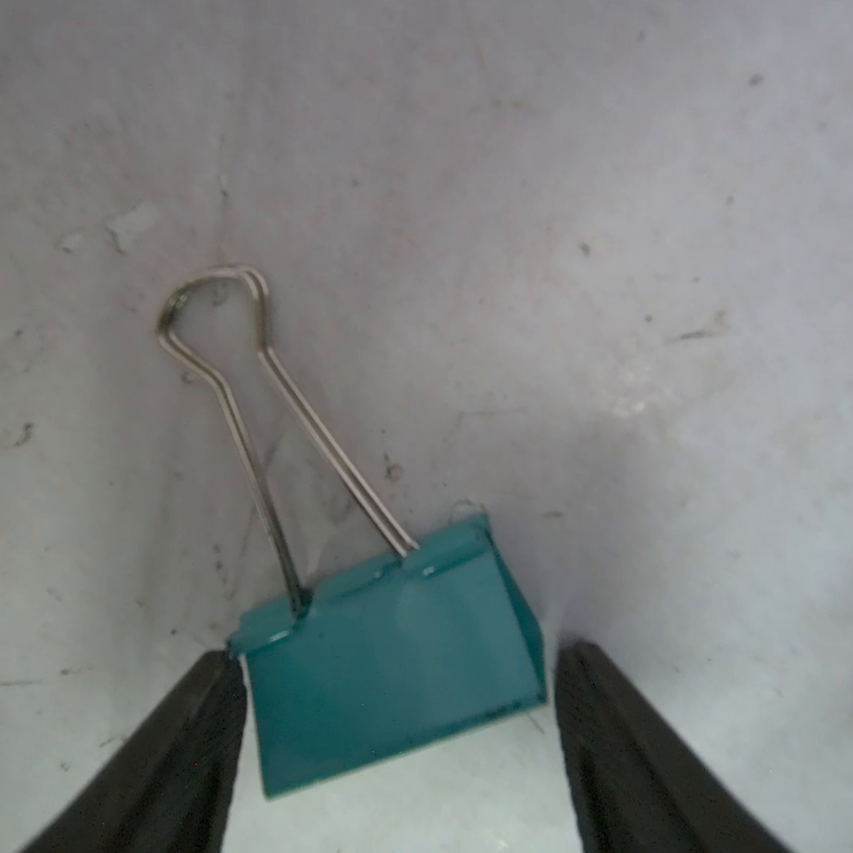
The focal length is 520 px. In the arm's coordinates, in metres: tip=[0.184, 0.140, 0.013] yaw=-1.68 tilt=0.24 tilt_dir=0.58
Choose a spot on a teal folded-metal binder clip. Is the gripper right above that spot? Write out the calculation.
Teal folded-metal binder clip: at (384, 696)
Going straight down, the gripper lands at: (397, 676)
Gap right in the picture ~ -0.001 m
Gap up in the picture ~ 0.005 m (as if seen from straight overhead; perspective puts the point's pixel below the landing spot)
Picture right, in the arm's axes = (cos(yaw), sin(yaw)) = (cos(-1.68), sin(-1.68)) = (-0.109, -0.994)
Picture up, in the arm's axes = (-sin(yaw), cos(yaw)) = (0.994, -0.109)
Move = gap right * picture right + gap up * picture up = -0.001 * (-0.109, -0.994) + 0.005 * (0.994, -0.109) = (0.005, 0.000) m
Target = tip + move = (0.184, 0.140) + (0.005, 0.000) = (0.189, 0.140) m
Length of the move = sqrt(0.005**2 + 0.000**2) = 0.005 m
Lined up (within 0.02 m)? 0.005 < 0.02, so yes
